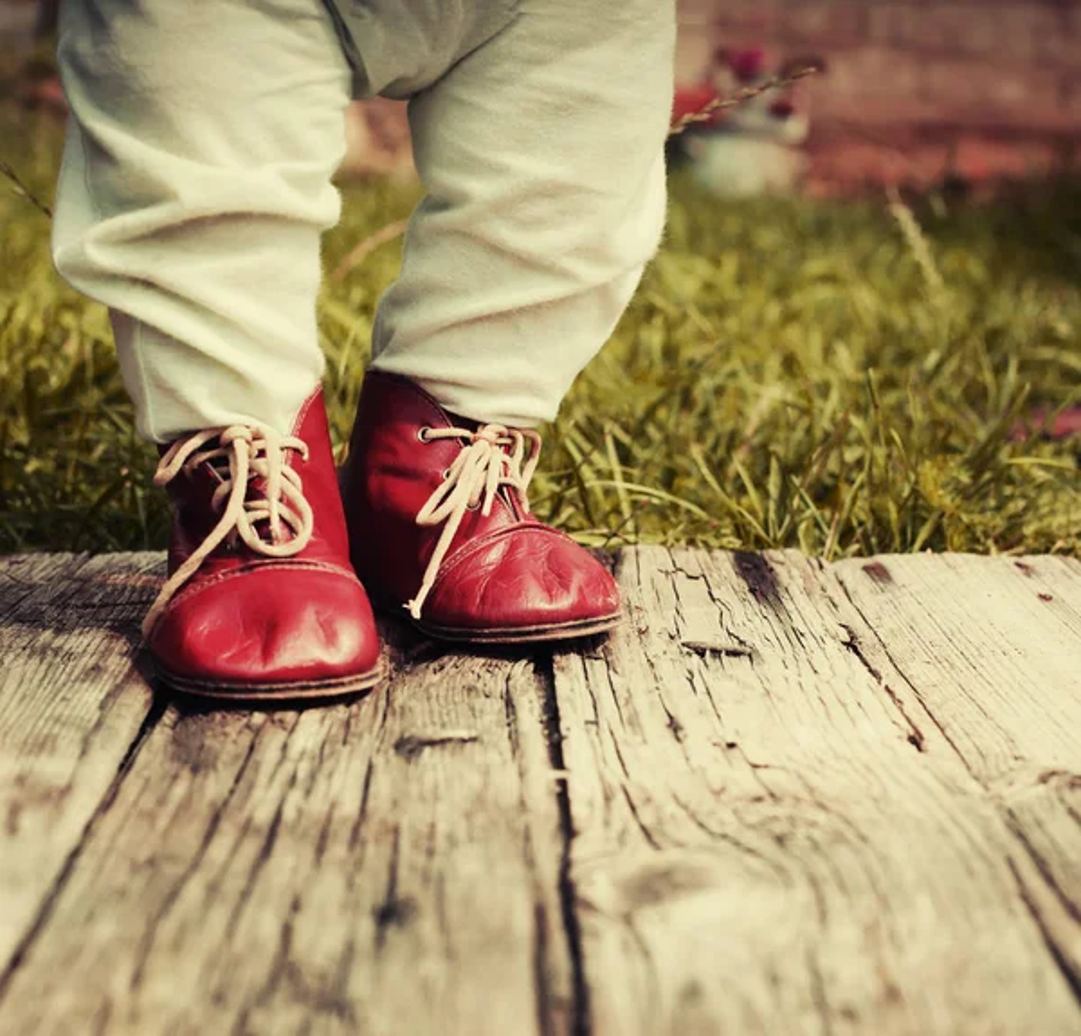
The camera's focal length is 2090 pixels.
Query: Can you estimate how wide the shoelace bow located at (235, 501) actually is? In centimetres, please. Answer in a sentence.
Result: Edge to edge, the shoelace bow located at (235, 501) spans 4.8 centimetres.
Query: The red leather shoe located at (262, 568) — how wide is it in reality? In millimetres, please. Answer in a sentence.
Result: The width across the red leather shoe located at (262, 568) works out to 52 millimetres.
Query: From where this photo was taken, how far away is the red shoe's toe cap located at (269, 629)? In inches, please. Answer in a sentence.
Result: The red shoe's toe cap located at (269, 629) has a depth from the camera of 22.8 inches.
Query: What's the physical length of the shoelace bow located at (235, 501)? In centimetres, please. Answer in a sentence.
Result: The true length of the shoelace bow located at (235, 501), not its pixel size, is 6.9 centimetres.
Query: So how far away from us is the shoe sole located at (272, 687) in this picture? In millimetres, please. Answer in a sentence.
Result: From the lens, the shoe sole located at (272, 687) is about 569 millimetres away.
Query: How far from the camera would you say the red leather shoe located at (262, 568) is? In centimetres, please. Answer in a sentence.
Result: The distance between the lens and the red leather shoe located at (262, 568) is 60.0 centimetres.
